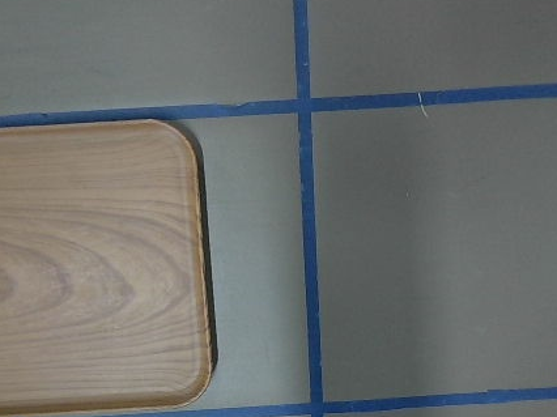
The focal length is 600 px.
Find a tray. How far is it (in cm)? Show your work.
Position in the image: (22, 268)
Opposite edges: (19, 128), (34, 414)
Apparent size = √((34 - 19)² + (414 - 128)²) = 286 px
Physical size ≈ 22.5 cm
Distance from the camera = focal length · physical size / apparent size = 600 · 22.5 / 286 = 47.2 cm
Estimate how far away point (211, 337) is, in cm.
47.4
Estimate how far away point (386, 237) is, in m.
0.465
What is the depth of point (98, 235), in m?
0.458
